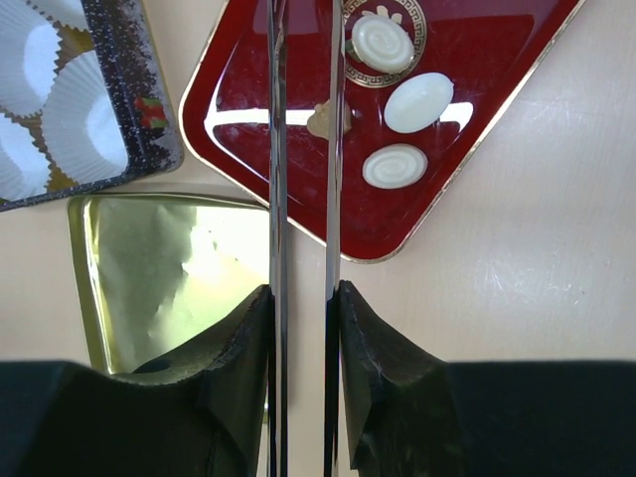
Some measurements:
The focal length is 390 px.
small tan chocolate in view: Yep
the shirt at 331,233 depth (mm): Not visible
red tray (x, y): 477,60
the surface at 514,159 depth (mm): 228
